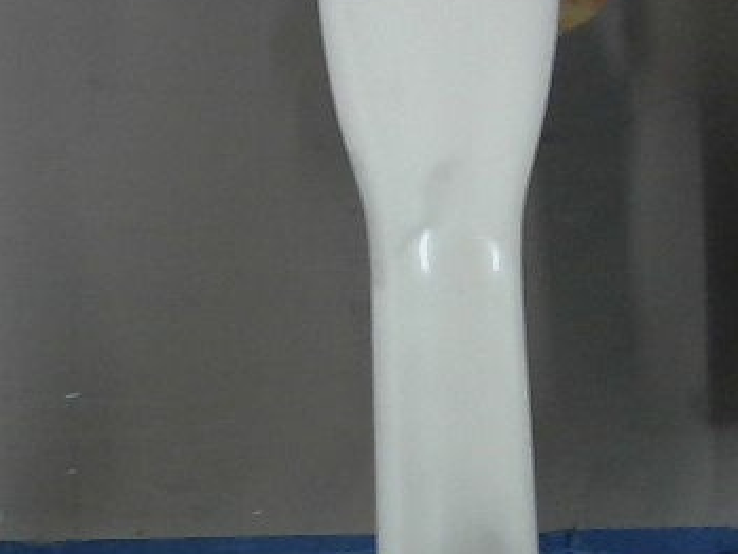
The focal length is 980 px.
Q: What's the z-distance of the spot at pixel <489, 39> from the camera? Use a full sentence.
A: The distance from the camera to the spot at pixel <489, 39> is 14.1 cm.
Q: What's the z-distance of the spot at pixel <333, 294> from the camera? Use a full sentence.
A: The distance from the camera to the spot at pixel <333, 294> is 27.6 cm.
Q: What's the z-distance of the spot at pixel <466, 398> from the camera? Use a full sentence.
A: The distance from the camera to the spot at pixel <466, 398> is 13.9 cm.
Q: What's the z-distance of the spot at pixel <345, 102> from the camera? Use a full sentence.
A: The distance from the camera to the spot at pixel <345, 102> is 14.7 cm.
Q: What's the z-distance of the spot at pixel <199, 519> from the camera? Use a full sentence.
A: The distance from the camera to the spot at pixel <199, 519> is 26.6 cm.
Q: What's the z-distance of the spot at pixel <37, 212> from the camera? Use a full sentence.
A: The distance from the camera to the spot at pixel <37, 212> is 26.7 cm.
